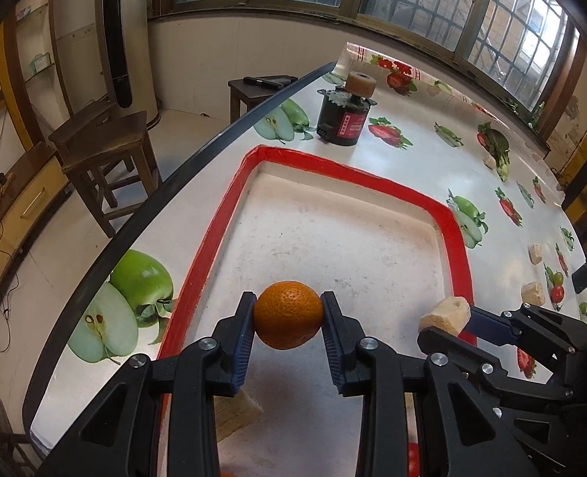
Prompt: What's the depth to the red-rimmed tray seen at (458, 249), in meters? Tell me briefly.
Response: The range from the camera to the red-rimmed tray seen at (458, 249) is 0.183 m.

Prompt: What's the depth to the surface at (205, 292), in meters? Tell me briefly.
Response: The range from the camera to the surface at (205, 292) is 0.145 m.

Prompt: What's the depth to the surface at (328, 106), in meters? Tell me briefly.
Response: The range from the camera to the surface at (328, 106) is 0.245 m.

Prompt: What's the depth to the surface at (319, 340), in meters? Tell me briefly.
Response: The range from the camera to the surface at (319, 340) is 0.143 m.

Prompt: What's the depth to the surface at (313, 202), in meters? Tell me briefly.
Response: The range from the camera to the surface at (313, 202) is 0.205 m.

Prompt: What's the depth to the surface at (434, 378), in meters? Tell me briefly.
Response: The range from the camera to the surface at (434, 378) is 0.055 m.

